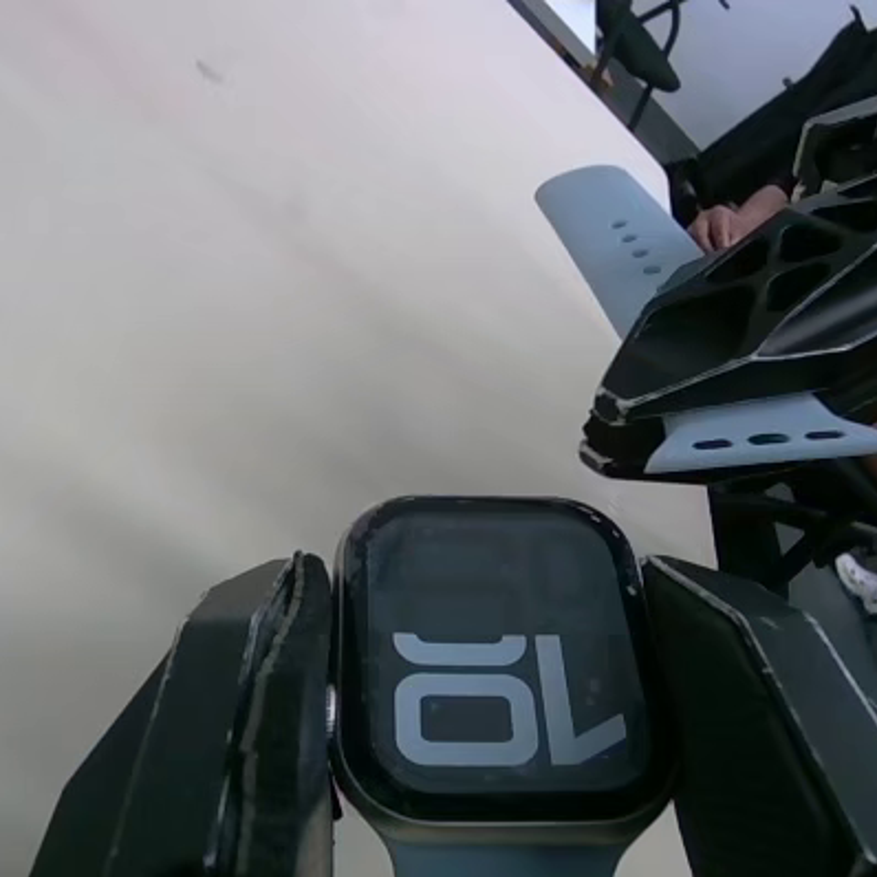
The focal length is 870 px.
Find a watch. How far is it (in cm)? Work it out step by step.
Pixel: (499, 743)
Endpoints: (338, 777), (670, 777)
Apparent size = 670 - 338 = 332 px
True size: about 3.2 cm
Distance = focal length * true size / apparent size = 870 * 3.2 / 332 = 8.4 cm
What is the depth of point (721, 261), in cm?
11.1
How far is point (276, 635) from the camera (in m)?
0.083
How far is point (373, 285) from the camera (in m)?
0.248
